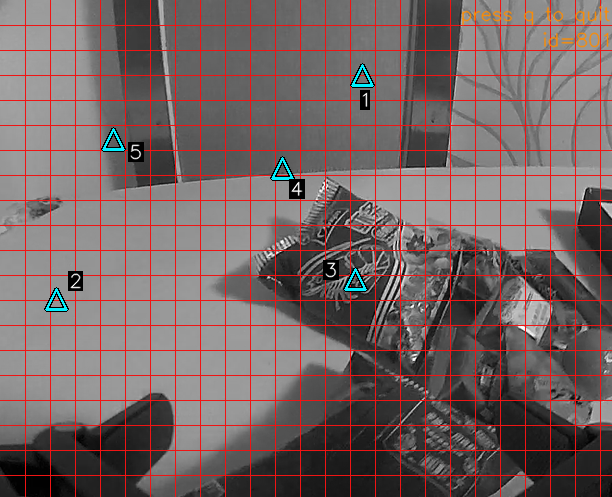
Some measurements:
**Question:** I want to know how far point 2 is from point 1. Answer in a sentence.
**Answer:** distance from point 2 to point 1 is roughly 400 mm

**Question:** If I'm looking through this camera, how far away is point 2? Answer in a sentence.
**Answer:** The estimated depth of point 2 from the camera is 355 mm.

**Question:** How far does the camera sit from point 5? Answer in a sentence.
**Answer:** The distance from the camera to point 5 is 611 mm.

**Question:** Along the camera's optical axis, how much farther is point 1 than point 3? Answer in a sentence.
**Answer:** The camera's distance to point 1 is greater than its distance to point 3 by 260 mm.

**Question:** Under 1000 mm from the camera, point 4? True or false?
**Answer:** true

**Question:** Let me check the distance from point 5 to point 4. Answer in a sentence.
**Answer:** The direct distance between point 5 and point 4 works out to 224 mm.

